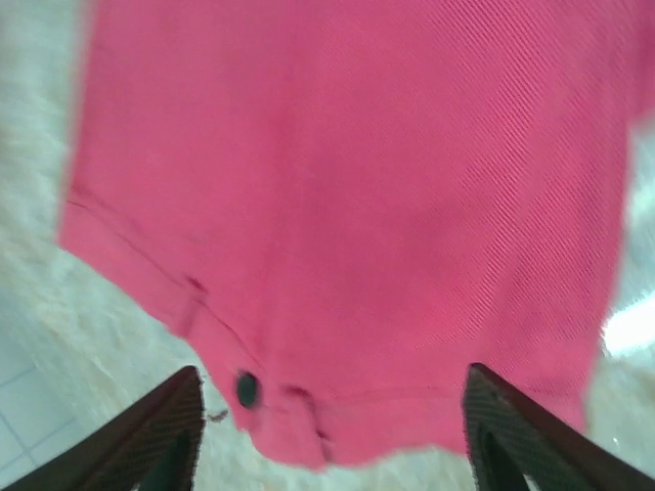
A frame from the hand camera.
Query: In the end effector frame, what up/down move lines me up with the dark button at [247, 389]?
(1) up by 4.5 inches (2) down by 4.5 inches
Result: 2
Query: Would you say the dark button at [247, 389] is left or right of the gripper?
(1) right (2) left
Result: 2
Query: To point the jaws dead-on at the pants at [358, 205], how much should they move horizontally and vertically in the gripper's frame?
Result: right by 0.5 inches; up by 0.3 inches
